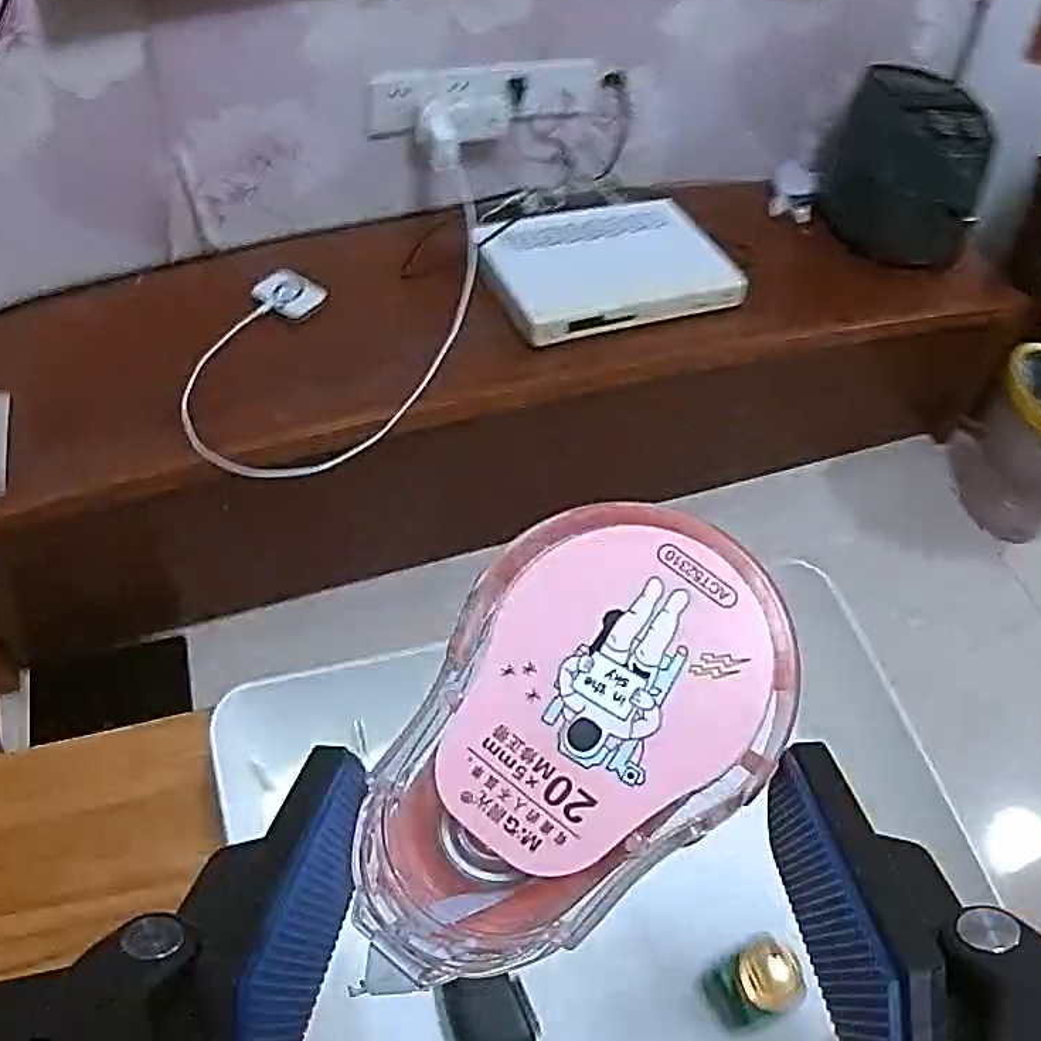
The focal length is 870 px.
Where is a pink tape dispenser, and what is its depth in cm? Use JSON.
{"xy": [611, 703], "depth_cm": 10.0}
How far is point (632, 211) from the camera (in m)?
1.195
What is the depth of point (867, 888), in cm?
8.1
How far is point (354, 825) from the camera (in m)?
0.101
